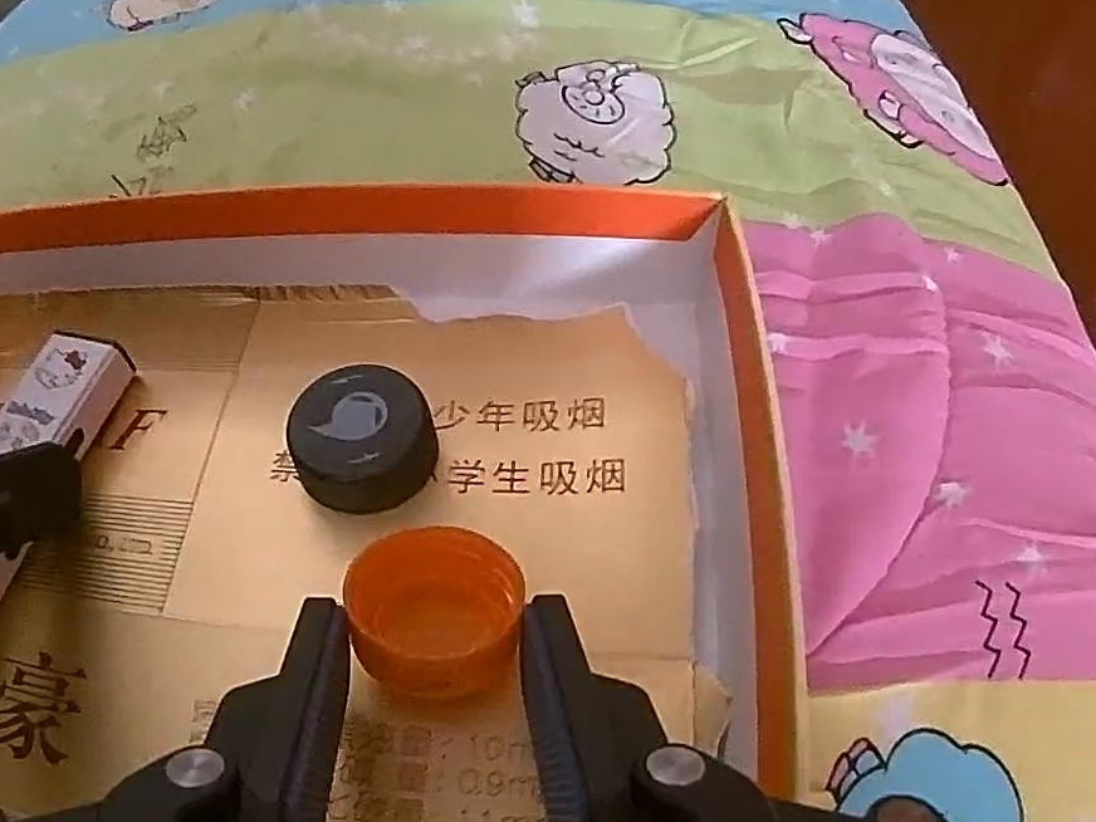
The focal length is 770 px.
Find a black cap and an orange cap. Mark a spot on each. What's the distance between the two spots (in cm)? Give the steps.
Black cap: at (358, 424), depth ≈ 15.0 cm
Orange cap: at (429, 600), depth ≈ 13.0 cm
Offset across the image ≈ 3.3 cm
Depth offset = 15.0 - 13.0 = 2.0 cm
Straight-line distance = √(offset across the image² + depth offset²) = √(3.3² + 2.0²) = 3.9 cm
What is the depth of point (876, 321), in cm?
16.5
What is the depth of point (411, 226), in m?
0.169
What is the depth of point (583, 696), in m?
0.093
